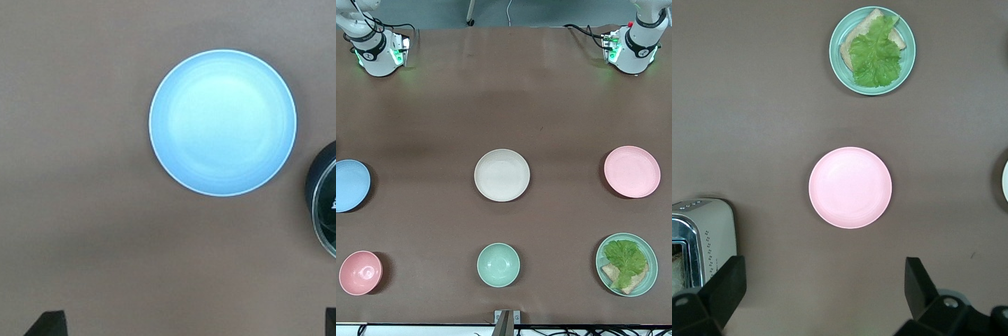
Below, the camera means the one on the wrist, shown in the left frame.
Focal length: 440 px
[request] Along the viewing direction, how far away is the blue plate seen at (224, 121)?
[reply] 61.3 cm, roughly.
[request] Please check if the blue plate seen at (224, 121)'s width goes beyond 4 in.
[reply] Yes
